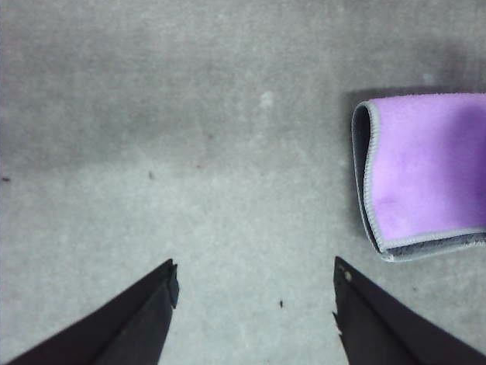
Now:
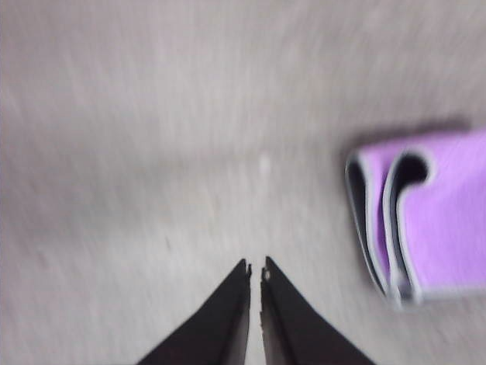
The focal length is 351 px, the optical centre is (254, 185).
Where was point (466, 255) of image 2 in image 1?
[455, 215]
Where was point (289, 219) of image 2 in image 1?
[285, 162]
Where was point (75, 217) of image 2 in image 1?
[43, 136]
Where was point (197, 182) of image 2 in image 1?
[188, 110]
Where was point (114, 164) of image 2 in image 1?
[90, 77]
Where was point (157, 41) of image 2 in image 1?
out of view
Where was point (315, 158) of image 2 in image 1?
[322, 97]
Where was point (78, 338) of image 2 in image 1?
[48, 270]
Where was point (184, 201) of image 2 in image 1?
[171, 131]
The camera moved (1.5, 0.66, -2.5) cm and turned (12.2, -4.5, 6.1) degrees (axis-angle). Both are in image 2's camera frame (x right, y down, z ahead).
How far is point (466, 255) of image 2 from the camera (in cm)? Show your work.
In image 1: (455, 215)
Lens distortion: small
With the camera's turn undone = (455, 215) rotated by (-12.2, 4.5, -6.1) degrees = (508, 271)
Parallax in x = 508 - 466 = 42 px
Pixels from centre = 508 - 254 = 254 px
Depth = (focal length × move right - pixels from centre × move ahead) / parallax = (351 × 1.5 - 254 × (-2.5)) / 42 = (526.5 - (-635)) / 42 = 1161.5 / 42 = 27.7 cm
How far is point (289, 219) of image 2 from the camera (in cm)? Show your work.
In image 1: (285, 162)
Lens distortion: small
With the camera's turn undone = (285, 162) rotated by (-12.2, 4.5, -6.1) degrees = (315, 232)
Parallax in x = 315 - 289 = 26 px
Pixels from centre = 315 - 254 = 61 px
Depth = (focal length × move right - pixels from centre × move ahead) / parallax = (351 × 1.5 - 61 × (-2.5)) / 26 = (526.5 - (-152.5)) / 26 = 679 / 26 = 26.1 cm
